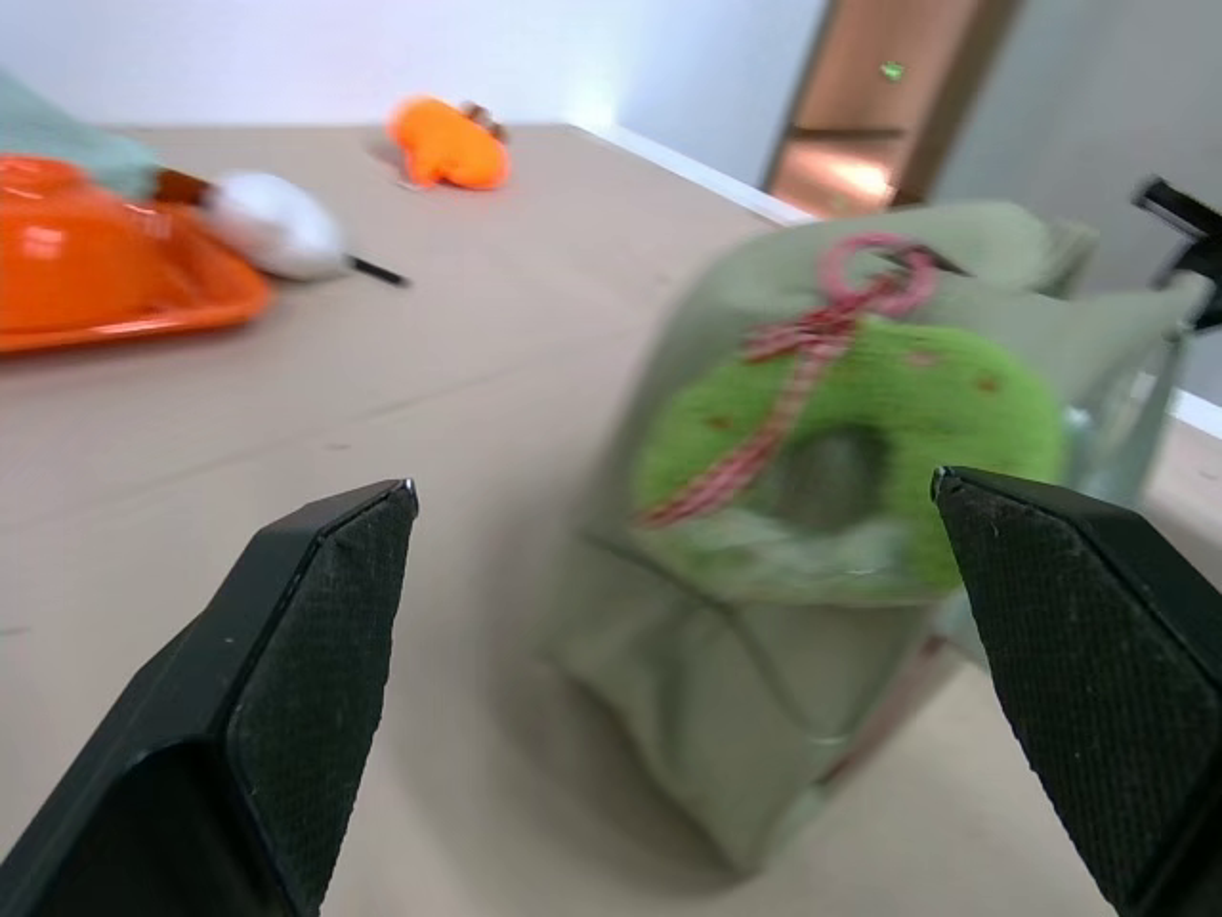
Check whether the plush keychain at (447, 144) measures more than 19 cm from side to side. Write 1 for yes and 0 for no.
0
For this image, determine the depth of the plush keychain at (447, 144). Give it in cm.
Looks like 57.2 cm.
